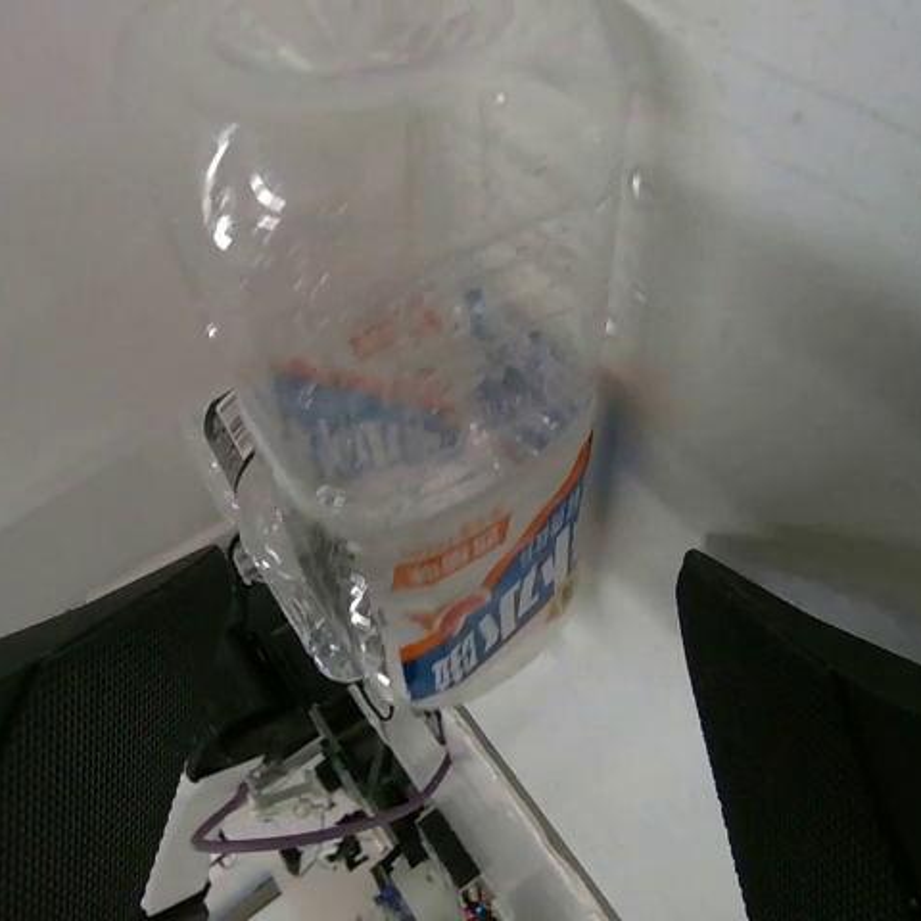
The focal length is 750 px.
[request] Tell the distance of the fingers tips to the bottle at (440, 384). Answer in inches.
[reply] 1.5
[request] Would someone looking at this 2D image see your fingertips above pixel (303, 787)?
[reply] yes
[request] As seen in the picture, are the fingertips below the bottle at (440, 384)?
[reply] yes
